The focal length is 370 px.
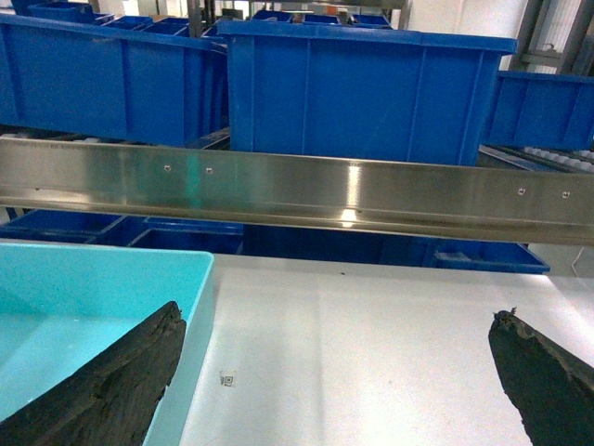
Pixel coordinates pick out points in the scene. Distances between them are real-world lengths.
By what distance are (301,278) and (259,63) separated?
0.971 feet

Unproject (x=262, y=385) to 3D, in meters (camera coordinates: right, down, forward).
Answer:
(-0.044, 0.160, 0.389)

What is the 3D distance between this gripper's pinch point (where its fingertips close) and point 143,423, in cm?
5.2

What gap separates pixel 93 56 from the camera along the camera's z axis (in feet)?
1.907

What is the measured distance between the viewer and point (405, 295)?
1.760 ft

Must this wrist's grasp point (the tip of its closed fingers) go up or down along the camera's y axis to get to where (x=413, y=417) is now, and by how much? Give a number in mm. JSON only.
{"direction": "down", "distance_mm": 162}

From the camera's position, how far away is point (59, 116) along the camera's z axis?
0.625m

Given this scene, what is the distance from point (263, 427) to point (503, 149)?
0.832m

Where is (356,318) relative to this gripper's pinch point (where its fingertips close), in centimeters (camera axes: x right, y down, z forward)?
(6.0, 9.0, 38.8)

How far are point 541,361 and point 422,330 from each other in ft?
1.379

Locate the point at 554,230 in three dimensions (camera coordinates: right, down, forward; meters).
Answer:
(0.332, -0.002, 0.493)

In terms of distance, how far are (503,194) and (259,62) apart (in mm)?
347

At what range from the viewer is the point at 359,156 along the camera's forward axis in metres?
0.493

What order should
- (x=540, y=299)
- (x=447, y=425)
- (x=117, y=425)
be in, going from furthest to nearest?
(x=540, y=299)
(x=447, y=425)
(x=117, y=425)

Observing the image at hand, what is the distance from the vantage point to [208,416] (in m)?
0.354

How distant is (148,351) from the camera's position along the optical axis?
80 mm

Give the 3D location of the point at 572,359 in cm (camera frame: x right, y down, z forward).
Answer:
(5.8, 2.8, 8.1)

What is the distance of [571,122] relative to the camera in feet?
2.882

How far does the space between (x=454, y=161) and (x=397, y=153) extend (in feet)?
0.252

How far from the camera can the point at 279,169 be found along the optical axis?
486 mm

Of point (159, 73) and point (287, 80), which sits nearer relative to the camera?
point (287, 80)

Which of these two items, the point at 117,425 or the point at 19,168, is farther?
the point at 19,168

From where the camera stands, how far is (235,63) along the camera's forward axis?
452 millimetres

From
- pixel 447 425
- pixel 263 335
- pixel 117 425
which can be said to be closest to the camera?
pixel 117 425

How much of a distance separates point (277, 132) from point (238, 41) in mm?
115

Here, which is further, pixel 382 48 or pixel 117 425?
pixel 382 48

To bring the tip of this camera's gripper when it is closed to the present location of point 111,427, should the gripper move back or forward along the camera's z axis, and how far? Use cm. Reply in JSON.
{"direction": "back", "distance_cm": 3.1}
